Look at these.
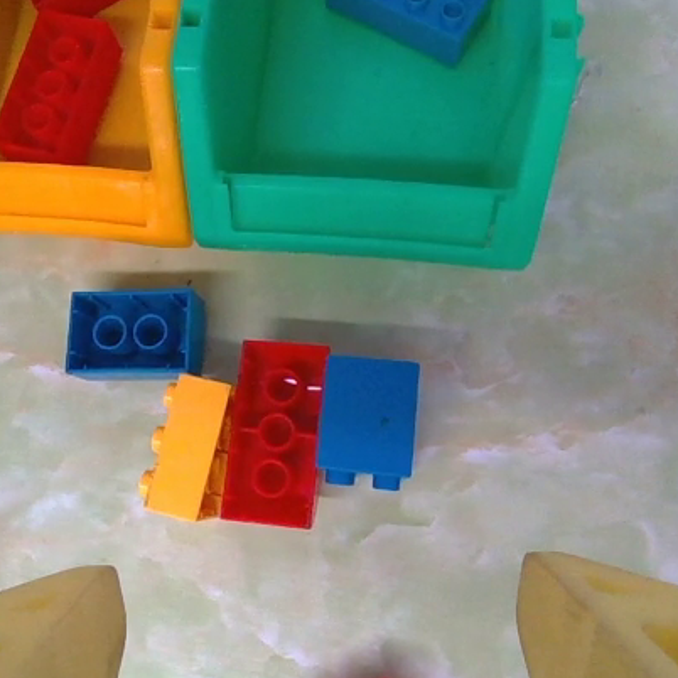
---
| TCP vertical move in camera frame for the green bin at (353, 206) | up |
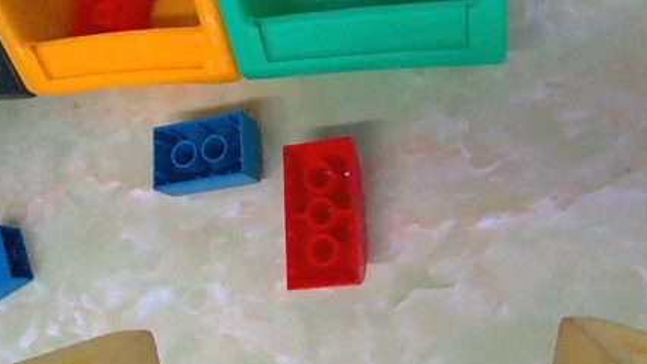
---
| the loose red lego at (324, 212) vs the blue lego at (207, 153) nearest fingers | loose red lego |
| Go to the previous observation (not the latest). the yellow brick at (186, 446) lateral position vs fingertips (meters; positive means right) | -0.04 |
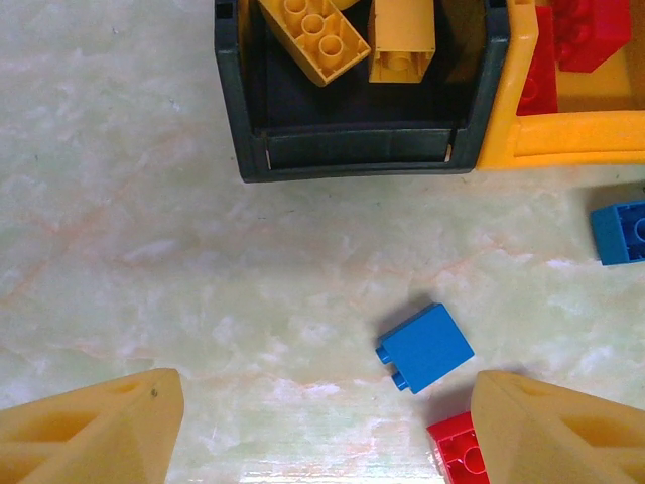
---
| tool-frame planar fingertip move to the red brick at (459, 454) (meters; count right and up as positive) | +0.06, -0.11 |
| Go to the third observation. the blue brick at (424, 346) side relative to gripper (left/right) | right |
